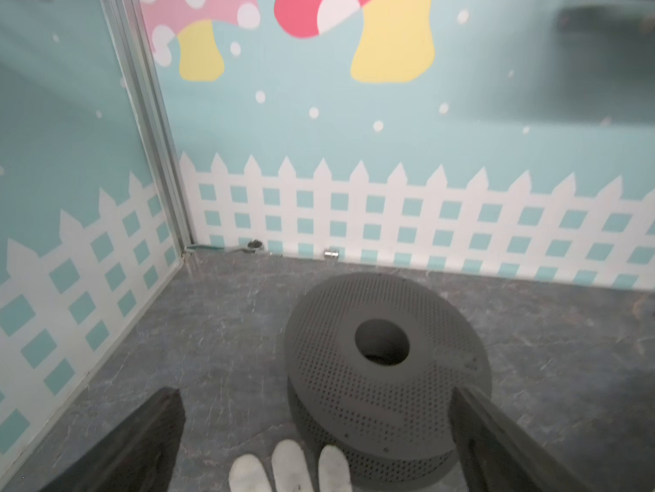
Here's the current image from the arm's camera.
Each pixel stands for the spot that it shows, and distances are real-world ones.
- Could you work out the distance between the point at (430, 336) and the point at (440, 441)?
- 9.6 cm
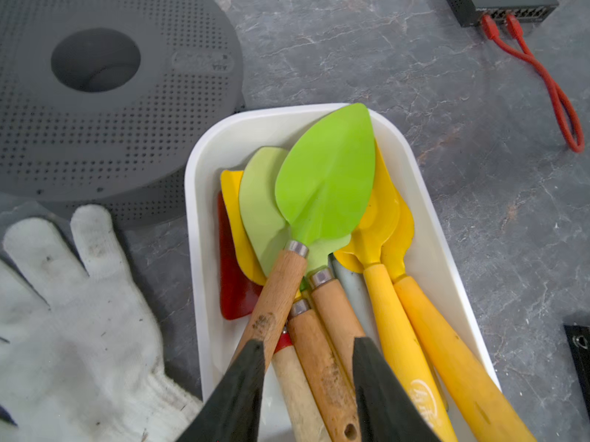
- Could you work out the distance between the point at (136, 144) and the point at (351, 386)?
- 19.8 cm
